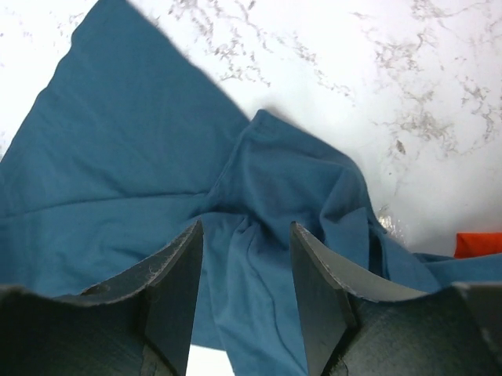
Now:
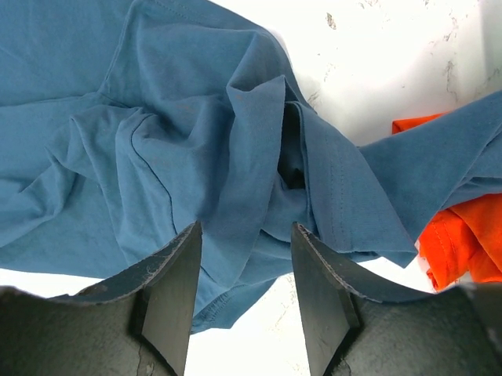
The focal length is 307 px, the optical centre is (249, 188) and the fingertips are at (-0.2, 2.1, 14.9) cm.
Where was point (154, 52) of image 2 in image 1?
[258, 170]
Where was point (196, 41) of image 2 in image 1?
[294, 167]
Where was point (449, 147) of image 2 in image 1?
out of view
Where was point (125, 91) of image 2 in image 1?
[230, 195]
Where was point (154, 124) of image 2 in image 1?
[261, 237]
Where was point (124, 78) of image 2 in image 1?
[230, 186]
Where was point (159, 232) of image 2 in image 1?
[257, 321]
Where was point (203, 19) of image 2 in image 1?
[298, 145]
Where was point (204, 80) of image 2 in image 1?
[299, 198]
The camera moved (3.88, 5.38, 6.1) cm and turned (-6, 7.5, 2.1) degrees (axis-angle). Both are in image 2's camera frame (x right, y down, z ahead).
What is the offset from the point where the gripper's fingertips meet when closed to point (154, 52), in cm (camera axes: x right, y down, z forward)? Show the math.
In image 1: (258, 170)
Lens distortion: small
Corrected for the turn = (258, 170) rotated by (6, -7.5, -2.1) degrees = (216, 138)
Parallax in y = 138 - 52 = 86 px
Pixels from centre = 138 - 188 = -50 px
Depth = (focal length * move down - pixels from centre * move ahead) / parallax = (307 * 5.38 - (-50) * 6.1) / 86 = (1651.66 - (-305)) / 86 = 1956.66 / 86 = 22.8 cm
Right of the camera = (x - centre x) * depth / focal length = (154 - 249) * 22.8 / 307 = -7.1 cm
Down from the camera = (y - centre y) * depth / focal length = (52 - 188) * 22.8 / 307 = -10.1 cm
Offset = (right, down, depth) - fingertips = (-7.1, -10.1, 22.8) - (-0.2, 2.1, 14.9) = (-6.9, -12.2, 7.9) cm
Between the fingers? no
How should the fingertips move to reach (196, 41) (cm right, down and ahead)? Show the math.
In image 1: (294, 167)
Lens distortion: small
Corrected for the turn = (294, 167) rotated by (6, -7.5, -2.1) degrees = (252, 134)
Parallax in y = 134 - 41 = 93 px
Pixels from centre = 134 - 188 = -54 px
Depth = (focal length * move down - pixels from centre * move ahead) / parallax = (307 * 5.38 - (-54) * 6.1) / 93 = (1651.66 - (-329.4)) / 93 = 1981.06 / 93 = 21.3 cm
Right of the camera = (x - centre x) * depth / focal length = (196 - 249) * 21.3 / 307 = -3.7 cm
Down from the camera = (y - centre y) * depth / focal length = (41 - 188) * 21.3 / 307 = -10.2 cm
Offset = (right, down, depth) - fingertips = (-3.7, -10.2, 21.3) - (-0.2, 2.1, 14.9) = (-3.5, -12.3, 6.4) cm
Between the fingers? no
